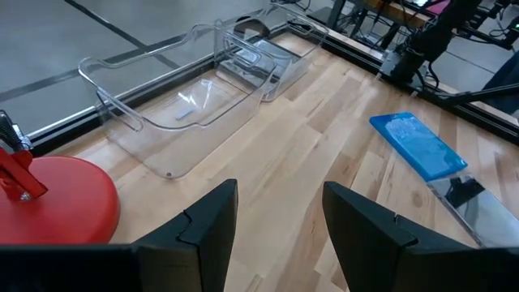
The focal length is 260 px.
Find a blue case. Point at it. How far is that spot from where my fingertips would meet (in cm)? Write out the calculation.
Where the fingertips would meet: at (285, 194), depth: about 11.0 cm
Blue case: at (430, 155), depth: about 53.5 cm
Forward = object depth - fingertip depth = 53.5 - 11.0 = 42.5 cm
Right of the fingertips: about 33.7 cm
Down from the fingertips: about -0.4 cm
Distance = sqrt(forward^2 + right^2 + down^2) = sqrt(42.5^2 + 33.7^2 + (-0.4)^2) = 54.2 cm
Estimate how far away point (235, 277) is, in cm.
29.6
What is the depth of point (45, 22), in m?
2.03
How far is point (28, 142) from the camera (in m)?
0.33
